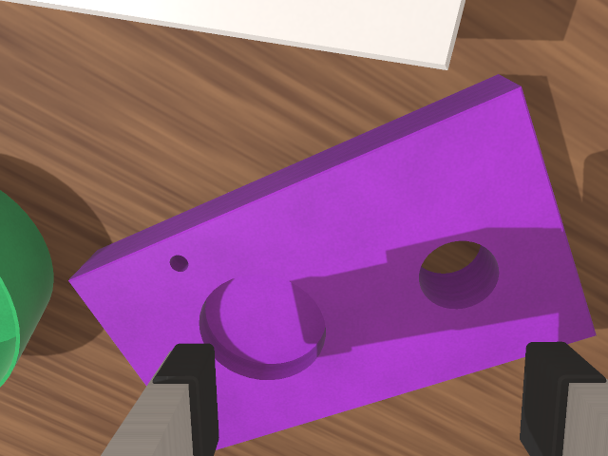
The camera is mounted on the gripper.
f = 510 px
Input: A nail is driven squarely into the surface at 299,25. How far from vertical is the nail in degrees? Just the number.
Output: 0
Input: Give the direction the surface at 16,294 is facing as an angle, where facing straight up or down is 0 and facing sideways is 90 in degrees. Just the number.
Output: 80
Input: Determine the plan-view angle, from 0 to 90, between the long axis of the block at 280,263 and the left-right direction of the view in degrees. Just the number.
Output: 25
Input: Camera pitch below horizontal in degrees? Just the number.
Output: 65
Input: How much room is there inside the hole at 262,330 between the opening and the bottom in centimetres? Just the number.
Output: 0.8
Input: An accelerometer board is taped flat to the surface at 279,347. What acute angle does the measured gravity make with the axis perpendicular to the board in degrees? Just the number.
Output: 0
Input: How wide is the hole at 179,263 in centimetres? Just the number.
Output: 0.6
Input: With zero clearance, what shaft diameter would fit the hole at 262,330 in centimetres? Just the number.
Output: 3.9
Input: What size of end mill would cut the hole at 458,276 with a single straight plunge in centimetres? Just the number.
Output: 2.2
